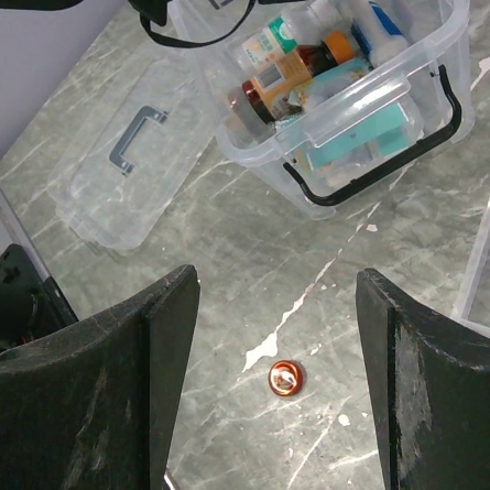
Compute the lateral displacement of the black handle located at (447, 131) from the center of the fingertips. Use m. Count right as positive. +0.097
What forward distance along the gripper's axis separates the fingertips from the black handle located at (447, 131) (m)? 0.128
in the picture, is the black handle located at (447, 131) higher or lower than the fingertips higher
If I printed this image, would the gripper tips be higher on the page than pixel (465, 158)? no
